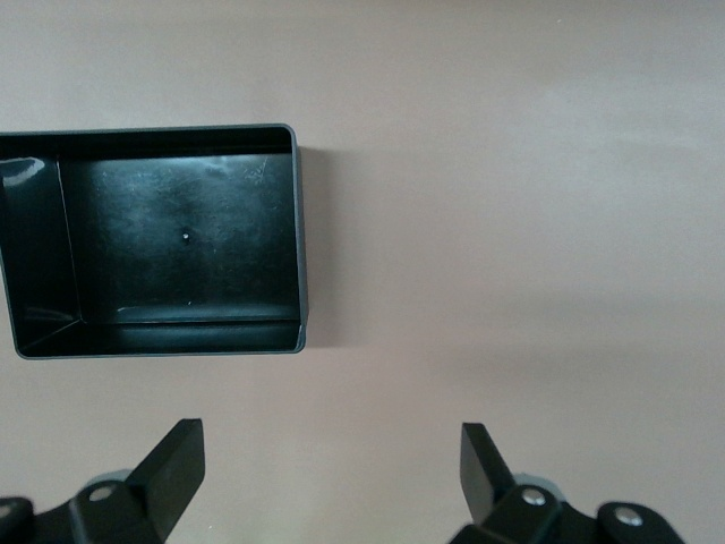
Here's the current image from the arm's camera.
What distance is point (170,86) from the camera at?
The camera is 0.534 m from point (170,86).
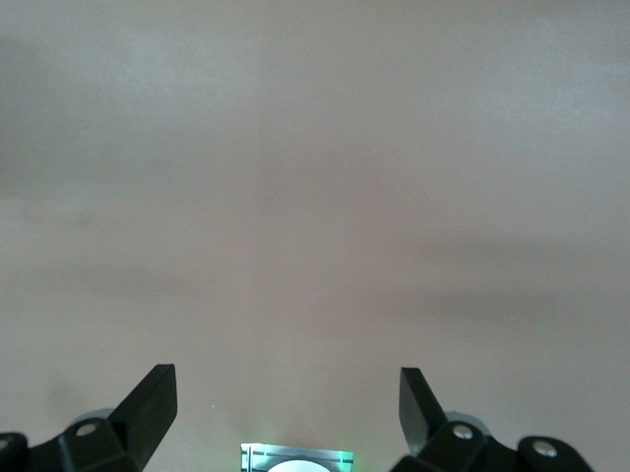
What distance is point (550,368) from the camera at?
The camera is 0.608 m from point (550,368).
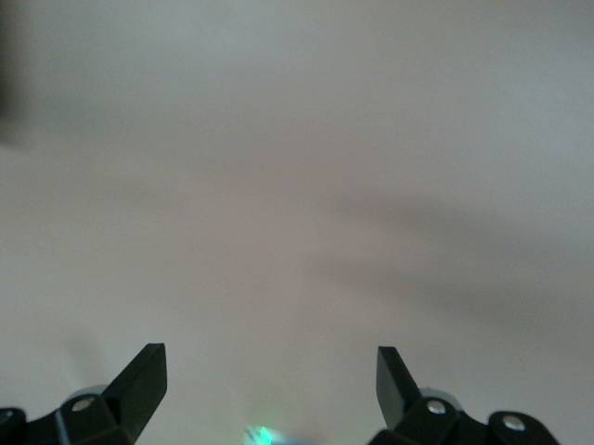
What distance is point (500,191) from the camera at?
The camera is 0.463 m from point (500,191).
